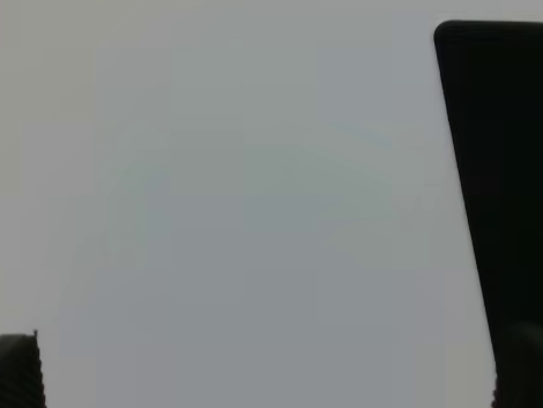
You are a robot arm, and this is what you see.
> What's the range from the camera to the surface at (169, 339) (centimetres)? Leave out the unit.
37.2
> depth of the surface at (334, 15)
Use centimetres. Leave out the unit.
48.2
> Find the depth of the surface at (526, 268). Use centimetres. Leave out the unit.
42.5
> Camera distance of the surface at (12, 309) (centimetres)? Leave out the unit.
36.5
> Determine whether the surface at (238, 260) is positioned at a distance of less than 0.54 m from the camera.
Yes.
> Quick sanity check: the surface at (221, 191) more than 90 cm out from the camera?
No.
